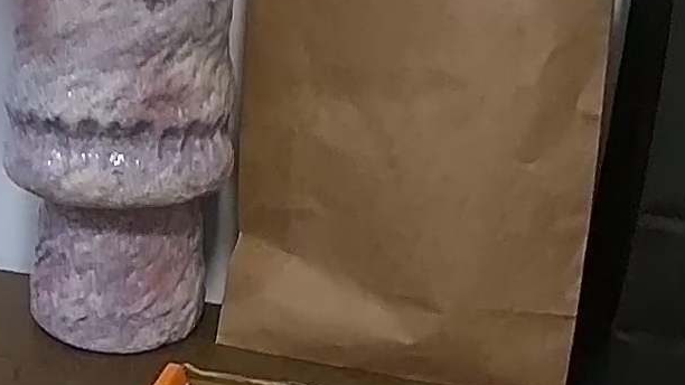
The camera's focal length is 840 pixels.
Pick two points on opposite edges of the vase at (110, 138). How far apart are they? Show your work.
Real size ≈ 12.5 cm
Endpoints: (7, 137), (232, 141)
Size in the image = √((232 - 7)² + (141 - 137)²) = 225 px
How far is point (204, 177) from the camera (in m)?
0.446
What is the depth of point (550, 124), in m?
0.436
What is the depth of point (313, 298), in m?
0.480
